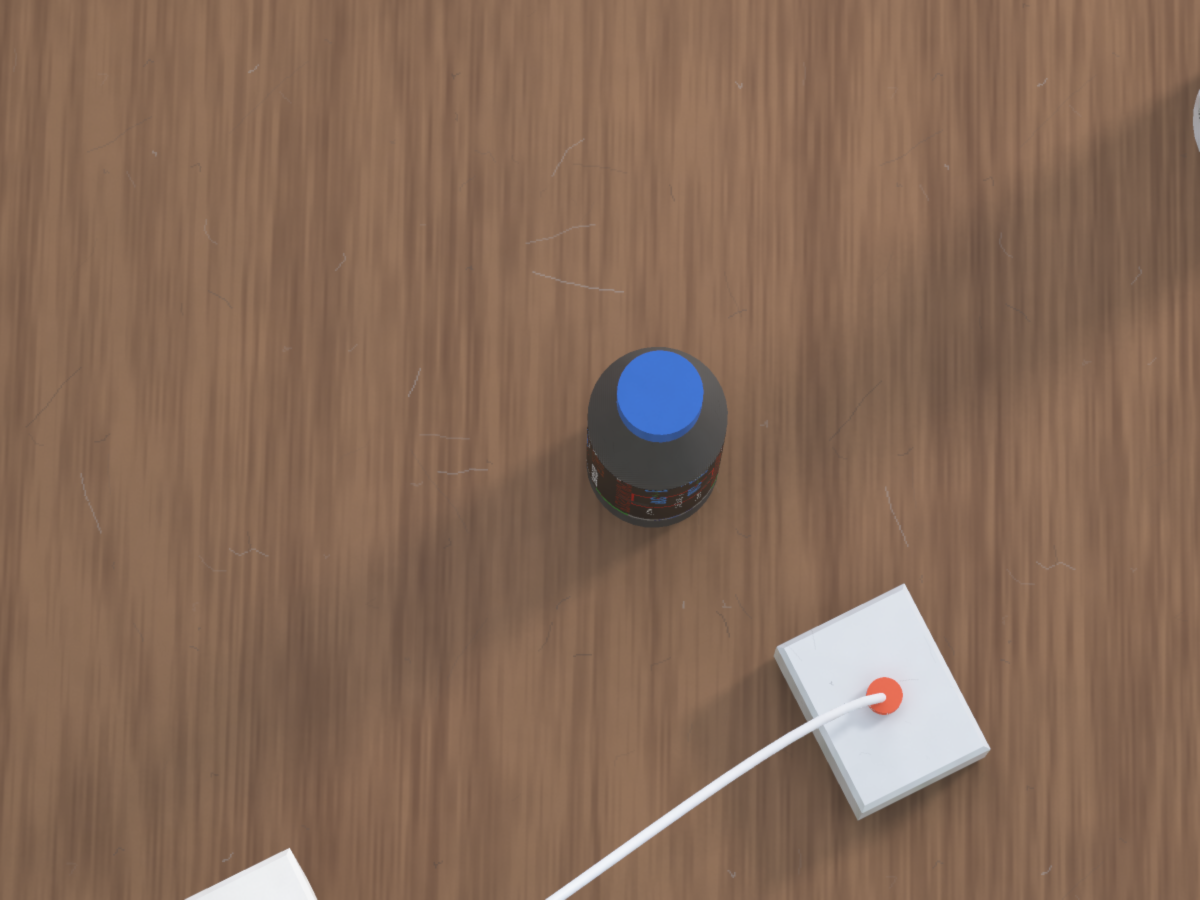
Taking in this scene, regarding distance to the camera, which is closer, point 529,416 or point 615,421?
point 615,421

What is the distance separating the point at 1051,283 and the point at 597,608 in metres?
0.213

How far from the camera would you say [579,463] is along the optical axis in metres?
1.605

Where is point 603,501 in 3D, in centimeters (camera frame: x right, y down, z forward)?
(0.1, 1.9, 159.3)

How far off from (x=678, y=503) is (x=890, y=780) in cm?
12.7

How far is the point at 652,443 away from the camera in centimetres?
149.8

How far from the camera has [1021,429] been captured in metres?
1.609

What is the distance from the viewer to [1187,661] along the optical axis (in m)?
1.592

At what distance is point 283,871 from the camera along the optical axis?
4.802 feet

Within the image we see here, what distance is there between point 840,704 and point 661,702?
0.230ft

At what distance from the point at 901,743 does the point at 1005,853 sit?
0.061m

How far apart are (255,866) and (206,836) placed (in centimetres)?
11.3

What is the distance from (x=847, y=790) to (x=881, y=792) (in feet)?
0.051

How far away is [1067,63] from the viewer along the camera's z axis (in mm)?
1638

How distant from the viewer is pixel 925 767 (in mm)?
1556

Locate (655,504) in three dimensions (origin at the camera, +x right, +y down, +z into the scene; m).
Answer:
(0.020, 0.020, 1.554)

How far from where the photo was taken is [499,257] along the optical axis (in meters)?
1.620

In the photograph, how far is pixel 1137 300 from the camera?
1.619 meters

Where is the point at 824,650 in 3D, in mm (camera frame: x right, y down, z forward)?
(82, 73, 1565)
